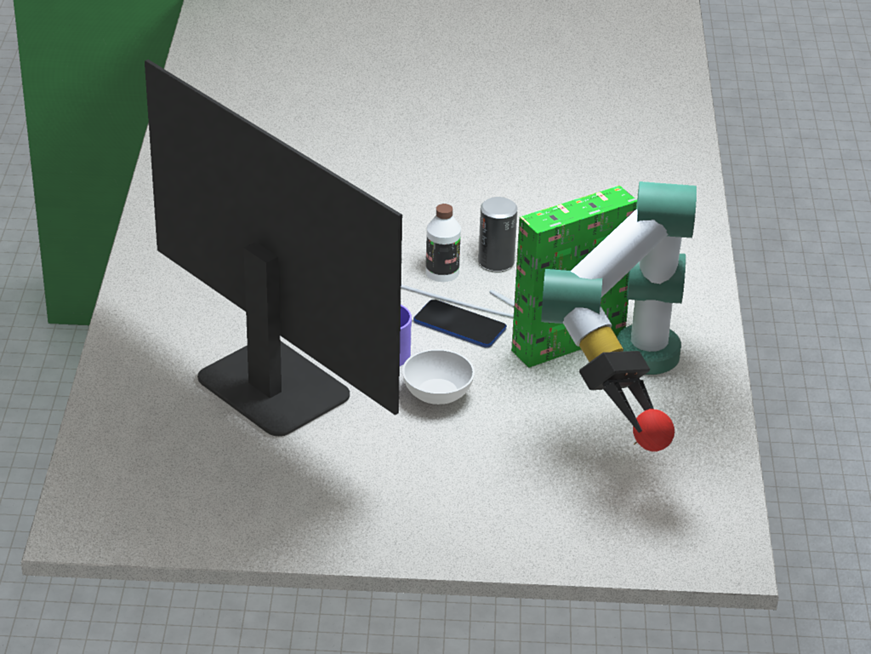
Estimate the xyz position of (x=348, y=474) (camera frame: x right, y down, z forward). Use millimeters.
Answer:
(-137, 232, 3258)

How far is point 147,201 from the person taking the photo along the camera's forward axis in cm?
386.4

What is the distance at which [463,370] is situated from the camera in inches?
135.25

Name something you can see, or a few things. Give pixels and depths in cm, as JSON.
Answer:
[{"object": "bowl", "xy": [438, 375], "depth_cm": 345.2}]

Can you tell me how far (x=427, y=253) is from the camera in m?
3.666

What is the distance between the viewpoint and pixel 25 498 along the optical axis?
4572 millimetres

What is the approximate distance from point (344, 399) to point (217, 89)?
104.1cm

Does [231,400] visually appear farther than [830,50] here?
No

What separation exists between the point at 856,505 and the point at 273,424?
1774 mm

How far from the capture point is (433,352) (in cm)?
344.6

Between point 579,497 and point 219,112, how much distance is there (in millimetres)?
816

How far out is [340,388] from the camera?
3.415 m

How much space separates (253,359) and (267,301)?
5.75 inches

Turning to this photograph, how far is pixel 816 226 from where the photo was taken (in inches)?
217.16

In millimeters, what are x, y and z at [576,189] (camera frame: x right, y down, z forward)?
(267, -260, 3933)

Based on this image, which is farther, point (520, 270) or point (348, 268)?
point (520, 270)

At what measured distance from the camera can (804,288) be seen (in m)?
5.286

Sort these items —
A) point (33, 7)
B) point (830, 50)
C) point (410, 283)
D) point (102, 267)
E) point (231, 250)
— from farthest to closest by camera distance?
point (830, 50) → point (102, 267) → point (33, 7) → point (410, 283) → point (231, 250)
